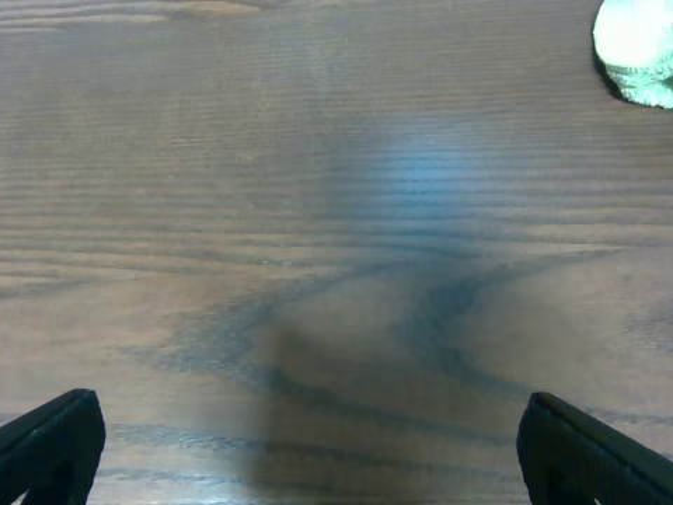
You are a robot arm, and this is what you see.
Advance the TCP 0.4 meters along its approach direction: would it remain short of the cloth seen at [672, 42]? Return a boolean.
false
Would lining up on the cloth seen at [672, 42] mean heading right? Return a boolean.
true
